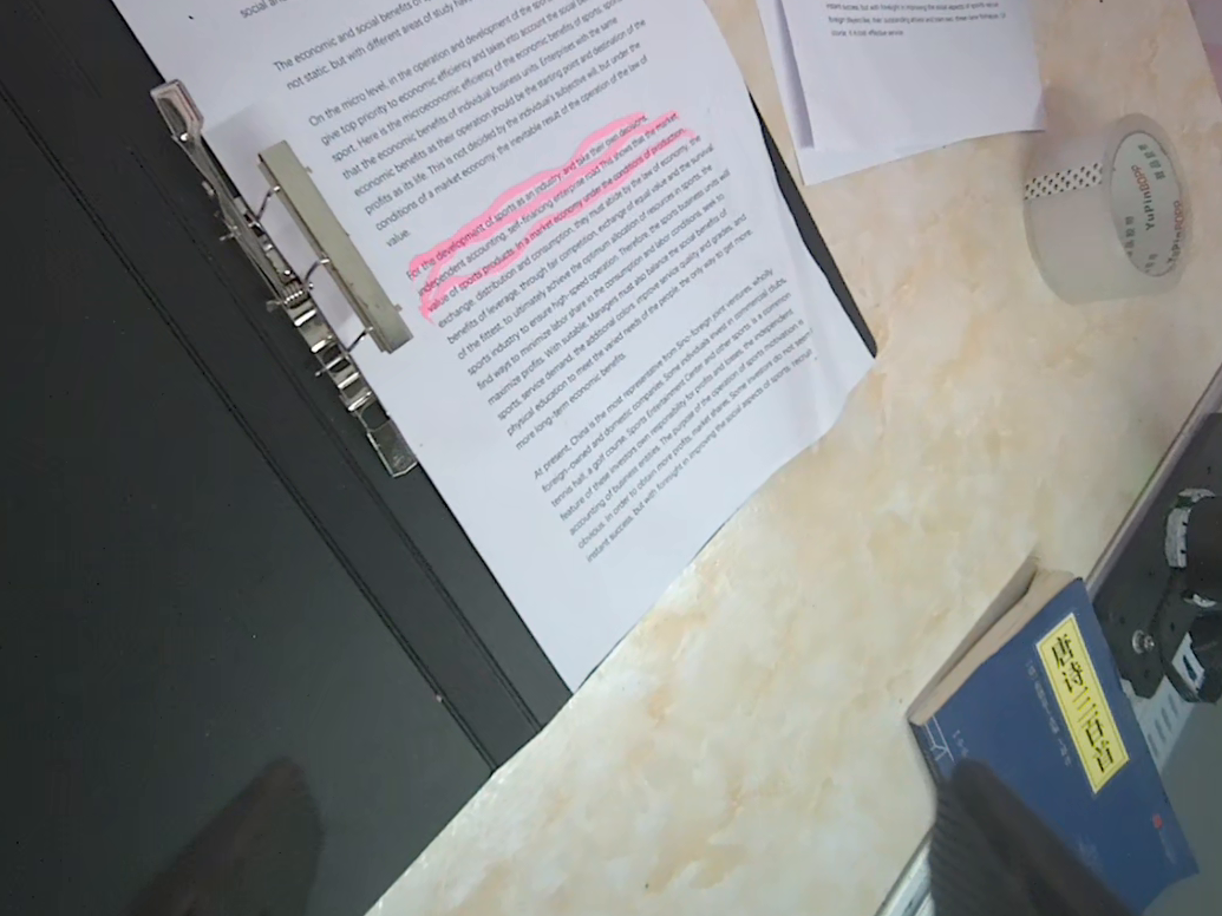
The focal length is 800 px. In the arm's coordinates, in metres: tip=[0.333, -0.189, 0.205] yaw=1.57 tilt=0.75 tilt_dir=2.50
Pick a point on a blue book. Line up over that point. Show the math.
Blue book: at (1077, 721)
Going straight down, the gripper lands at: (323, 580)
Gap right in the image ≈ 0.390 m
Gap up in the image ≈ -0.098 m
Image right, in the arm's axes = (cos(yaw), sin(yaw)) = (cos(1.57), sin(1.57)) = (0.001, 1.000)
Image up, in the arm's axes = (-sin(yaw), cos(yaw)) = (-1.000, 0.001)
Move = gap right × image right + gap up × image up = 0.390 × (0.001, 1.000) + (-0.098) × (-1.000, 0.001) = (0.098, 0.390) m
New position = tip + move = (0.333, -0.189) + (0.098, 0.390) = (0.431, 0.201) m
Distance to move = √(0.098² + 0.390²) = 0.402 m
Lined up to begin with (within 0.02 m)? 0.402 ≥ 0.02, so no
